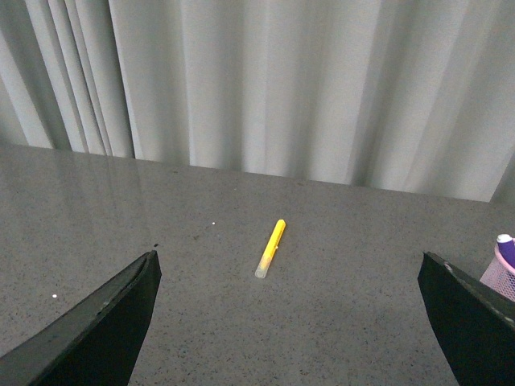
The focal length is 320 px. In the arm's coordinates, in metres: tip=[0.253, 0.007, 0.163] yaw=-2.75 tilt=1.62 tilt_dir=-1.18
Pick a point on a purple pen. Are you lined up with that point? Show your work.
Purple pen: at (504, 241)
Spot straight below the gripper: below the image
Gap right in the image ≈ 0.287 m
Gap up in the image ≈ 0.228 m
Image right, in the arm's axes = (cos(yaw), sin(yaw)) = (cos(-2.75), sin(-2.75)) = (-0.924, -0.382)
Image up, in the arm's axes = (-sin(yaw), cos(yaw)) = (0.382, -0.924)
Move = gap right × image right + gap up × image up = 0.287 × (-0.924, -0.382) + 0.228 × (0.382, -0.924) = (-0.178, -0.320) m
Goal = tip + move = (0.253, 0.007) + (-0.178, -0.320) = (0.075, -0.313) m
Distance to move = √((-0.178)² + (-0.320)²) = 0.366 m
Lined up (within 0.02 m)? 0.366 ≥ 0.02, so no
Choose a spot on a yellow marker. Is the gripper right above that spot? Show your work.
Yellow marker: at (272, 244)
Spot straight below the gripper: below the image
Gap right in the image ≈ 0.021 m
Gap up in the image ≈ 0.331 m
Image right, in the arm's axes = (cos(yaw), sin(yaw)) = (cos(-2.75), sin(-2.75)) = (-0.924, -0.382)
Image up, in the arm's axes = (-sin(yaw), cos(yaw)) = (0.382, -0.924)
Move = gap right × image right + gap up × image up = 0.021 × (-0.924, -0.382) + 0.331 × (0.382, -0.924) = (0.107, -0.314) m
Goal = tip + move = (0.253, 0.007) + (0.107, -0.314) = (0.360, -0.307) m
Distance to move = √(0.107² + (-0.314)²) = 0.332 m
Lined up (within 0.02 m)? 0.332 ≥ 0.02, so no
